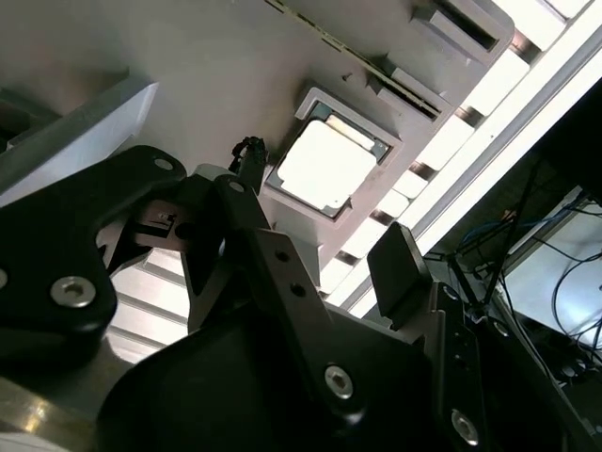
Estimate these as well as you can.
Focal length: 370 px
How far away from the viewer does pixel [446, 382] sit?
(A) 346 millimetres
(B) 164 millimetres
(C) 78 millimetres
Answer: (C)
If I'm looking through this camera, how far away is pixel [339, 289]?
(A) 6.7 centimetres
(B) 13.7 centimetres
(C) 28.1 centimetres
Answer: (C)
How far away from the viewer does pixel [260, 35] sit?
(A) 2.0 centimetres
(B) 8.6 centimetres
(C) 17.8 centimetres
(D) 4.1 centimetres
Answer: (C)
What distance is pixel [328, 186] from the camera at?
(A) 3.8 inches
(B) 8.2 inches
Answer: (B)
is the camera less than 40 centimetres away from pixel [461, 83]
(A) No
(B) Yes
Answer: (B)
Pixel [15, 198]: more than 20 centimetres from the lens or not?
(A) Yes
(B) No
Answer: (B)
